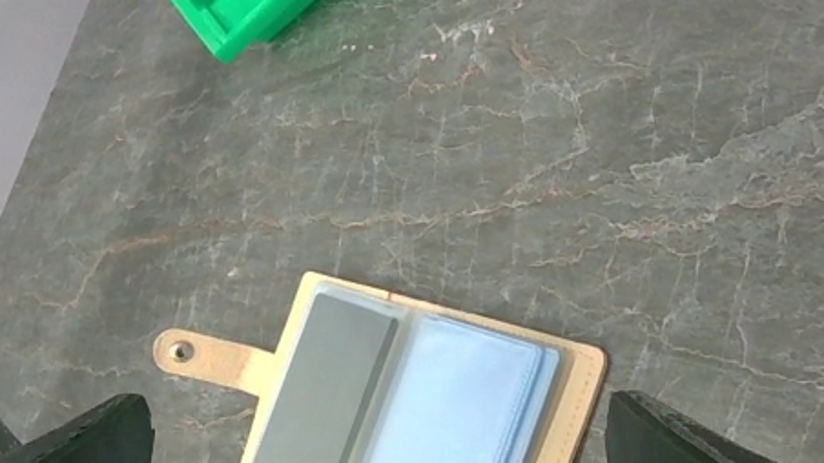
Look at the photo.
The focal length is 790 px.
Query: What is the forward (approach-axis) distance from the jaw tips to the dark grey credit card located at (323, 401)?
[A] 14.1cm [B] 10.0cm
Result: B
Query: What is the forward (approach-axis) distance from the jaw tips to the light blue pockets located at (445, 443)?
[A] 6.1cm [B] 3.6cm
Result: A
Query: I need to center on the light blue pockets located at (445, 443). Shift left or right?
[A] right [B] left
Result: A
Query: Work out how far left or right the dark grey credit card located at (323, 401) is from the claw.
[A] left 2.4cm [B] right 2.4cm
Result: A
